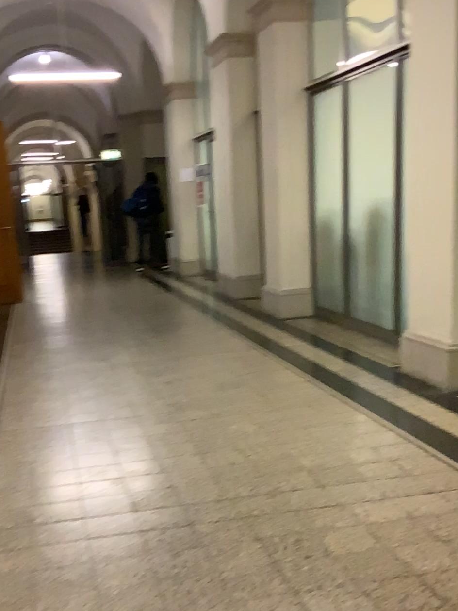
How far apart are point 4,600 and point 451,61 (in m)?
3.71

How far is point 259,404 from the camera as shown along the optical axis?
14.9 feet

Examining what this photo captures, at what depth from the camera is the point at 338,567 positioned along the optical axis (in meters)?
2.52

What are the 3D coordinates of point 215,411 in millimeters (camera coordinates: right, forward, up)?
(-78, 4422, -610)

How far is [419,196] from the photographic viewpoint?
5020 mm

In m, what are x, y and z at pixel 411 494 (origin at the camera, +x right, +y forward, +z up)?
(0.73, 3.10, -0.76)

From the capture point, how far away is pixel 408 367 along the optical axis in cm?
505

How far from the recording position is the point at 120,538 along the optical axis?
2.79 m

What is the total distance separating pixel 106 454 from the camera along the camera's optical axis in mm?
3730

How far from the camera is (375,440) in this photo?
3.79m

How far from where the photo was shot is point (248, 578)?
97.0 inches

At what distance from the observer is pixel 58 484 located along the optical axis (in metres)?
3.35

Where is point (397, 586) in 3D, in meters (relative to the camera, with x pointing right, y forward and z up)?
(0.52, 2.39, -0.87)
